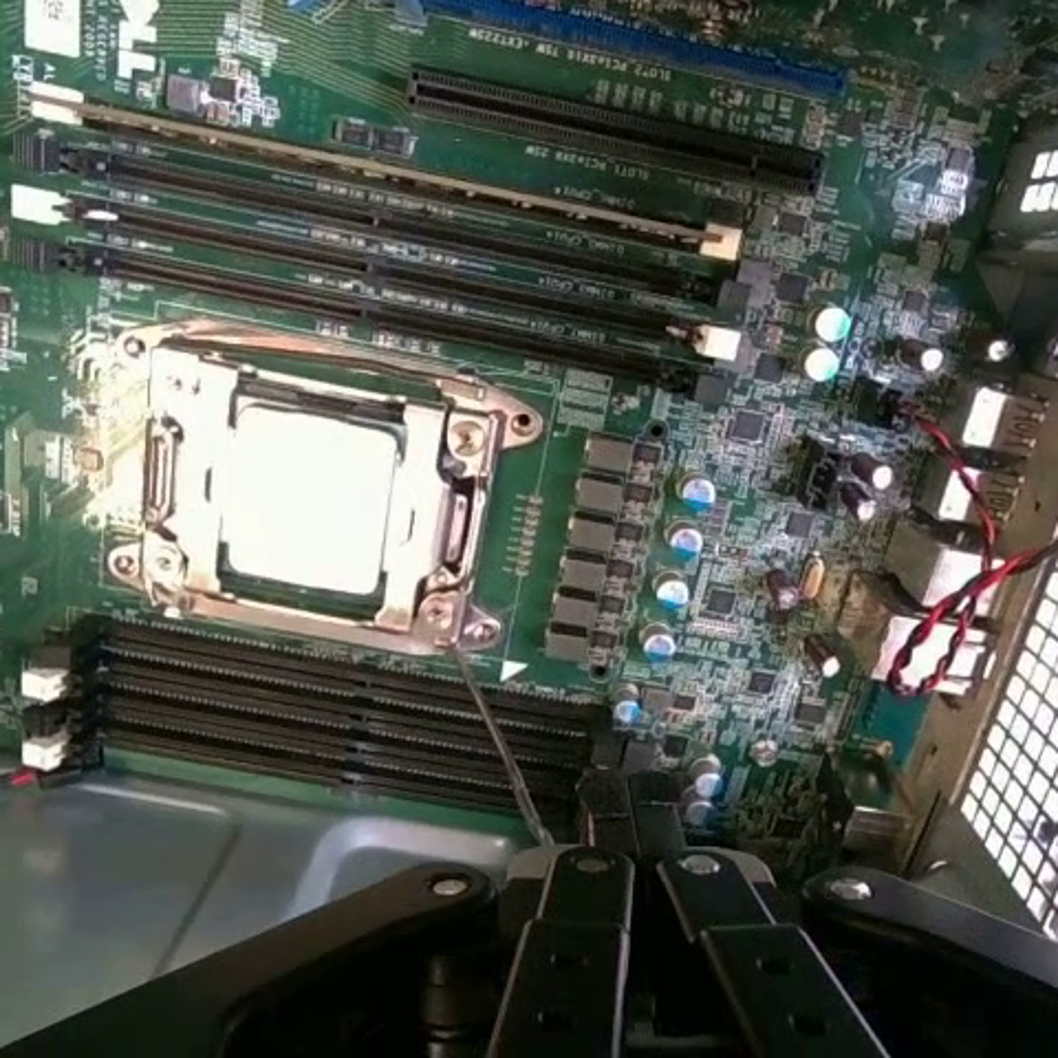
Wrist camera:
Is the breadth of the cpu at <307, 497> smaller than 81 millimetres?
Yes.
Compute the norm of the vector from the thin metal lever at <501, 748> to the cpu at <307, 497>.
~83 millimetres.
